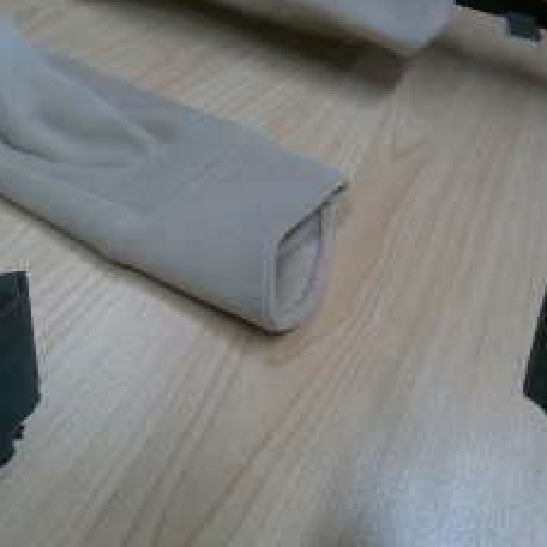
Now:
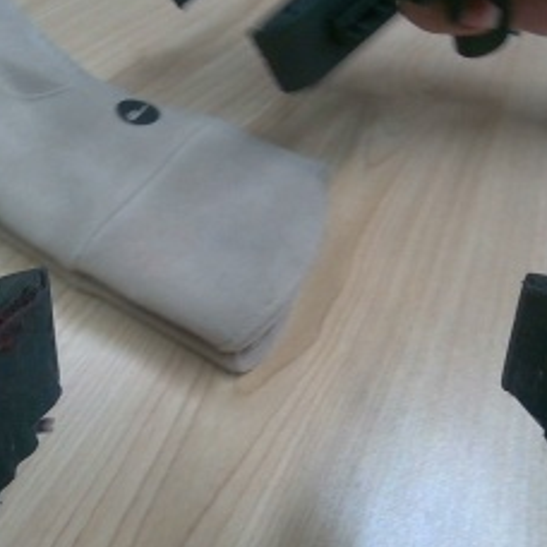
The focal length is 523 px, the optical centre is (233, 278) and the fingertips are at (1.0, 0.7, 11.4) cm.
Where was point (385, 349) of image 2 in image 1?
[417, 325]
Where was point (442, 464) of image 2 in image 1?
[480, 437]
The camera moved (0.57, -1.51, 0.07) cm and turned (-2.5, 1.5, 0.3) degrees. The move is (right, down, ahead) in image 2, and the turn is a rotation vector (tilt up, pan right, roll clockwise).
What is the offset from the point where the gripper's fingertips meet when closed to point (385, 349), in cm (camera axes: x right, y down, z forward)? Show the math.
Same point in image 1: (417, 325)
Lens distortion: small
Corrected for the turn = (417, 325) rotated by (2.5, -1.5, -0.3) degrees = (401, 301)
Shift in y = 301 - 349 = -48 px
Pixels from centre = 301 - 278 = 23 px
Depth = (focal length × move down - pixels from centre × move ahead) / shift = (523 × (-1.51) - 23 × 0.07) / (-48) = (-789.73 - 1.61) / (-48) = -791.34 / (-48) = 16.5 cm
Right of the camera = (x - centre x) × depth / focal length = (385 - 233) × 16.5 / 523 = 4.8 cm
Down from the camera = (y - centre y) × depth / focal length = (349 - 278) × 16.5 / 523 = 2.2 cm
Offset = (right, down, depth) - fingertips = (4.8, 2.2, 16.5) - (1.0, 0.7, 11.4) = (3.8, 1.5, 5.1) cm
Would the fingertips close on that exact spot? no
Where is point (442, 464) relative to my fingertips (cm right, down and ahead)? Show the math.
Same point in image 1: (480, 437)
Lens distortion: small
Corrected for the turn = (480, 437) rotated by (2.5, -1.5, -0.3) degrees = (461, 409)
Shift in y = 409 - 464 = -55 px
Pixels from centre = 409 - 278 = 131 px
Depth = (focal length × move down - pixels from centre × move ahead) / shift = (523 × (-1.51) - 131 × 0.07) / (-55) = (-789.73 - 9.17) / (-55) = -798.9 / (-55) = 14.5 cm
Right of the camera = (x - centre x) × depth / focal length = (442 - 233) × 14.5 / 523 = 5.8 cm
Down from the camera = (y - centre y) × depth / focal length = (464 - 278) × 14.5 / 523 = 5.2 cm
Offset = (right, down, depth) - fingertips = (5.8, 5.2, 14.5) - (1.0, 0.7, 11.4) = (4.8, 4.5, 3.1) cm
Would the fingertips close on that exact spot? no
